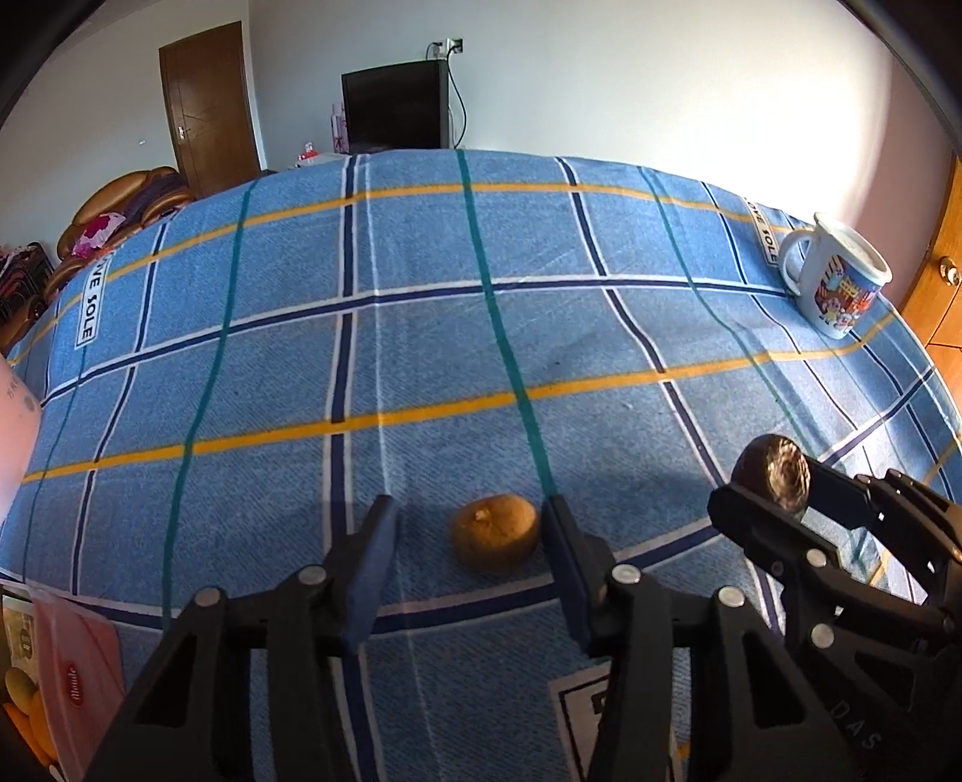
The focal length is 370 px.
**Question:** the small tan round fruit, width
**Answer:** 27 mm.

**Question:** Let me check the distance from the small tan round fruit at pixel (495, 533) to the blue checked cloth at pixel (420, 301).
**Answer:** 135 mm.

